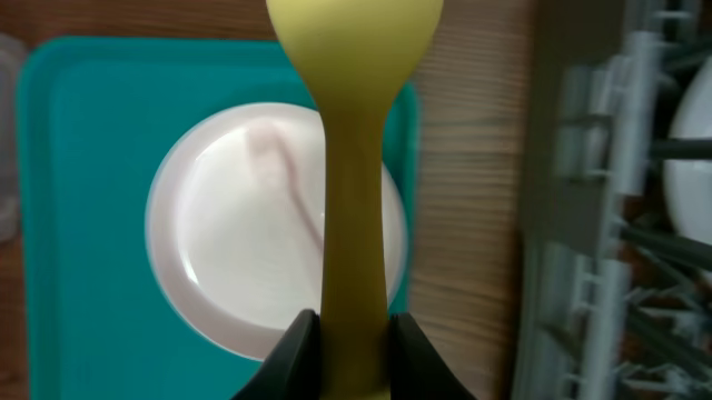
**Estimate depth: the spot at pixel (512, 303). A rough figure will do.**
The spot at pixel (512, 303) sits about 263 millimetres away.

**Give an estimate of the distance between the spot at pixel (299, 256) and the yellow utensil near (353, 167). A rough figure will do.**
Approximately 187 millimetres.

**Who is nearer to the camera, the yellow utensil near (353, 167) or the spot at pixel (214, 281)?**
It looks like the yellow utensil near (353, 167) is nearer.

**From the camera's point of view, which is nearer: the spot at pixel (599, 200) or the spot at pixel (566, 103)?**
Going with the spot at pixel (599, 200).

